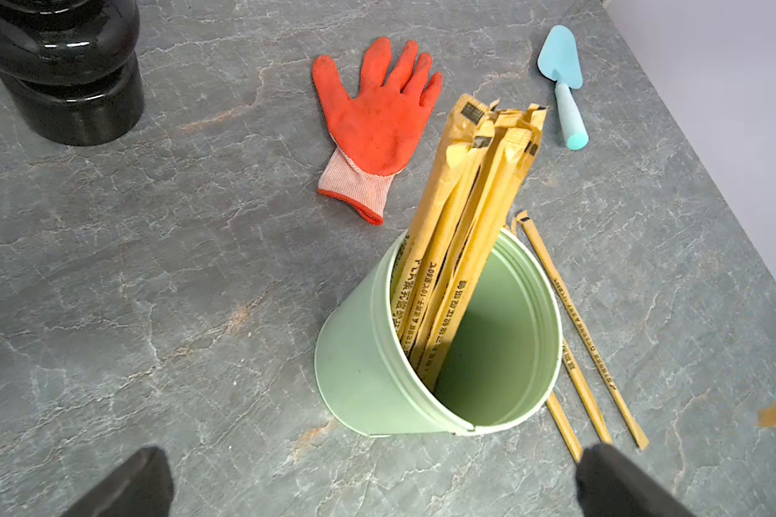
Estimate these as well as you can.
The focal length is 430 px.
### After img = np.fliplr(img), which side of the orange glove is the mint-green cup on, left or right?
left

### If you removed whichever of the orange glove or the vase is further left in the image, which would remain?
the orange glove

### If a cloth is pulled across the picture starting from the right edge, which gets covered first: the vase or the mint-green cup?
the mint-green cup

### With focus locked on the orange glove, does the vase sit behind the focus or in front of the focus?
in front of the focus

